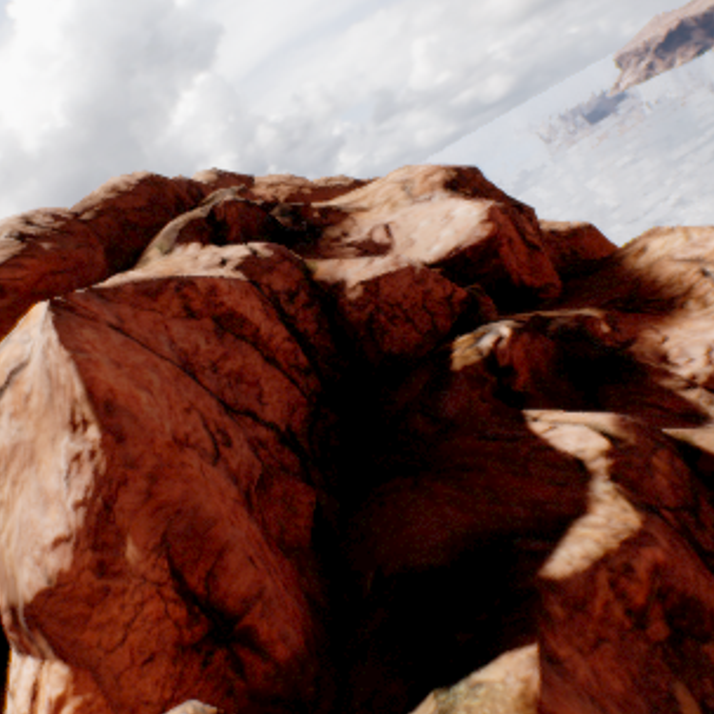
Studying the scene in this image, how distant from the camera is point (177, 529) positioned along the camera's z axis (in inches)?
696

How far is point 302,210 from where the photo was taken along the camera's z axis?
3942 cm

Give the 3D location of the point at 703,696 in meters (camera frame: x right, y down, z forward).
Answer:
(7.11, 7.09, 17.93)

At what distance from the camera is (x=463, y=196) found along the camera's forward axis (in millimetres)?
38253

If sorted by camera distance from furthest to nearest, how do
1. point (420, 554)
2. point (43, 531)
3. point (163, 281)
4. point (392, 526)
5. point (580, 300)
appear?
point (580, 300)
point (163, 281)
point (392, 526)
point (420, 554)
point (43, 531)

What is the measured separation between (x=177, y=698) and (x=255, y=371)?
11916 mm

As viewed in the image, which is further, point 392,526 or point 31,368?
point 392,526

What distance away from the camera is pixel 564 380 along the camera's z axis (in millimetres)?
29035

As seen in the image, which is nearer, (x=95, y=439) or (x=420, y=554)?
(x=95, y=439)

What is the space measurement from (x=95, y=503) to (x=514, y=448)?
12.7 meters

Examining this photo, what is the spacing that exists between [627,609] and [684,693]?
1830 millimetres

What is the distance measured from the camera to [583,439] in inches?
941

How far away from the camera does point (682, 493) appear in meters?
23.2

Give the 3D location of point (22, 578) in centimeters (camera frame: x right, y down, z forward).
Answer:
(-884, 578, 1915)

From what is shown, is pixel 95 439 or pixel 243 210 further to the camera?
pixel 243 210

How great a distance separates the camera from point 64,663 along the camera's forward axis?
62.3ft

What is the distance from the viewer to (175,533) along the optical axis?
17623 mm

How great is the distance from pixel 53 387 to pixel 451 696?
472 inches

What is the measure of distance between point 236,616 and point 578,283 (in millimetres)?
26587

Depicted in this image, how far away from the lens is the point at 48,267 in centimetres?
3277

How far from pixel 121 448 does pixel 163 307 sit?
8.26 m

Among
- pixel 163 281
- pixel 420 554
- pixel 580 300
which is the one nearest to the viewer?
pixel 420 554

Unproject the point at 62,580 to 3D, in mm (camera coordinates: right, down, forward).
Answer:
(-7318, 5468, 18109)
